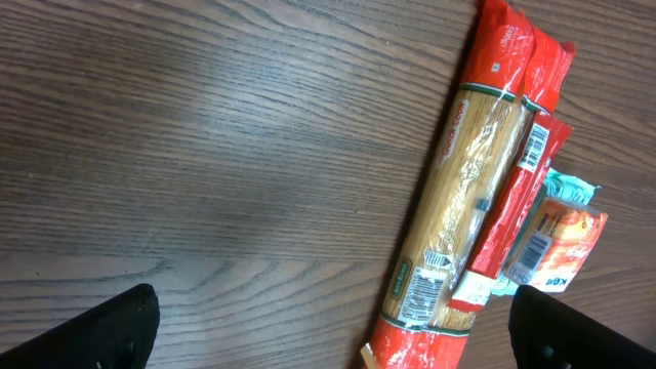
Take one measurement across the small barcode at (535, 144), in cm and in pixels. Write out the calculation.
Physical span ≈ 3.2 cm
Edge pixels: (526, 169), (542, 127)
Apparent span = √((542 − 526)² + (169 − 127)²) = 45 px
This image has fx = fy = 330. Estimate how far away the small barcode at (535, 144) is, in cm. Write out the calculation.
Distance = focal length × physical span / apparent span = 330 × 3.2 / 45 = 23.5 cm
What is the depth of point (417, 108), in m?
0.241
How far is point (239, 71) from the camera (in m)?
0.192
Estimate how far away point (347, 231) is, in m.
0.244
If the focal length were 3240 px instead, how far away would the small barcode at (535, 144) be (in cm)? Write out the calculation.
Distance = focal length × physical span / apparent span = 3240 × 3.2 / 45 = 230.4 cm
